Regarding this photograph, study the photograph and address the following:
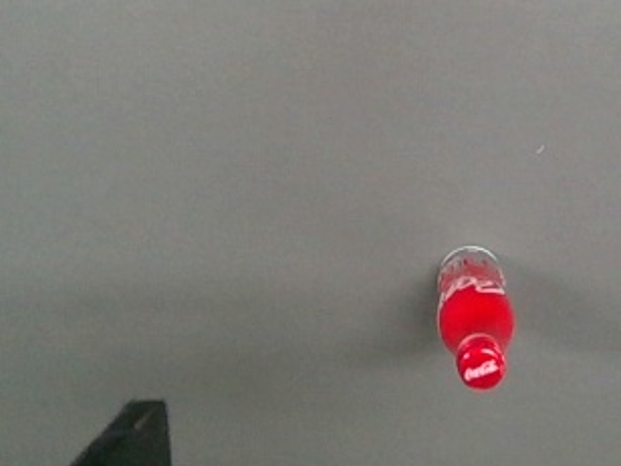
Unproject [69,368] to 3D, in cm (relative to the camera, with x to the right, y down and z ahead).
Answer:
(-19.2, 10.7, 71.3)

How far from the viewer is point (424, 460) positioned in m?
0.685

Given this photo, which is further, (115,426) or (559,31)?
(559,31)

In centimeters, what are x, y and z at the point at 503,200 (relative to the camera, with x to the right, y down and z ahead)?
(15.1, -2.4, 61.9)

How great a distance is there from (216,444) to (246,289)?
0.450ft

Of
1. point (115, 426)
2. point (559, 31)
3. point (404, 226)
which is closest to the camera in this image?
point (115, 426)

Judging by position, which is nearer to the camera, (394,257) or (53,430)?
(394,257)

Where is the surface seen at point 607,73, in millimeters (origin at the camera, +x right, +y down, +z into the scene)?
(227, -121, 581)

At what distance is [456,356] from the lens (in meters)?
0.533

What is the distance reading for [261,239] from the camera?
65.6 centimetres

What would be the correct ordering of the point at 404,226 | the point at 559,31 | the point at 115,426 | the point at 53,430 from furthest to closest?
1. the point at 53,430
2. the point at 404,226
3. the point at 559,31
4. the point at 115,426

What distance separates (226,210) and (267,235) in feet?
0.121

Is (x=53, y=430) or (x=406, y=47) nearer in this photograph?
(x=406, y=47)

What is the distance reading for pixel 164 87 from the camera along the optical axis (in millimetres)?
637

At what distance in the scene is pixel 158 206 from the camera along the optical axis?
2.173ft

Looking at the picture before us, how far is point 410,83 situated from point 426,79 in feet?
0.042

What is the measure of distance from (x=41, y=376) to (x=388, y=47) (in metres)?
0.391

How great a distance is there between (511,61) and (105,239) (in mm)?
350

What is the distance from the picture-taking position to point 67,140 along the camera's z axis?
660 millimetres

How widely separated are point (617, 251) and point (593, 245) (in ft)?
0.066

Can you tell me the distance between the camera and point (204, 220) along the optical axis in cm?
65.9

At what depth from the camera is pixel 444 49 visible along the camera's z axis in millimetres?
597

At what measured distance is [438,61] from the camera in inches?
23.63
